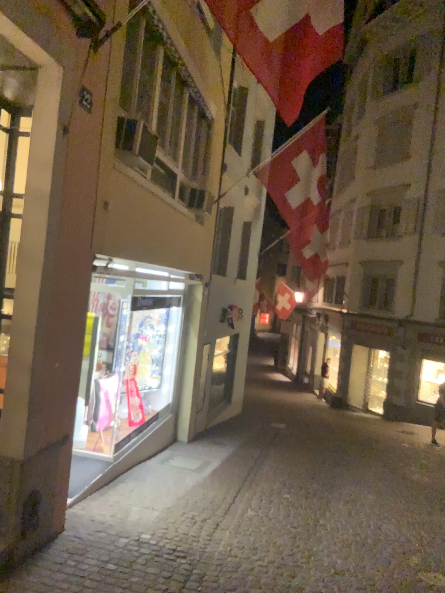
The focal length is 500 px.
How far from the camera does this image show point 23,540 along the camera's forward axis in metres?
3.63

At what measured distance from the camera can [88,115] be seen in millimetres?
3859

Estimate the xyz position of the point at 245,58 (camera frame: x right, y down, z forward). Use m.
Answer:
(0.18, -1.70, 3.64)

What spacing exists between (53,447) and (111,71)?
310cm

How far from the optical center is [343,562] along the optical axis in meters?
4.18

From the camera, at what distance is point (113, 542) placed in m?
4.03

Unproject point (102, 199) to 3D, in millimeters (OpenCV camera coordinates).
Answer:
(-1078, -818, 4480)

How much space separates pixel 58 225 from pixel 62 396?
1.34 metres

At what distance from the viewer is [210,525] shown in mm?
4652

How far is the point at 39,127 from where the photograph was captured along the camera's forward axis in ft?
11.7

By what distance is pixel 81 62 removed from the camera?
3.65 m

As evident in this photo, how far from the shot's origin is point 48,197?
3.49 m

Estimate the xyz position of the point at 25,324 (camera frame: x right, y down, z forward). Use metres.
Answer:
(-1.41, 0.25, 3.56)

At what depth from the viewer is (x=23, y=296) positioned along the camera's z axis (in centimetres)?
357

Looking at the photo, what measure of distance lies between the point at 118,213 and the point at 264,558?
330 centimetres
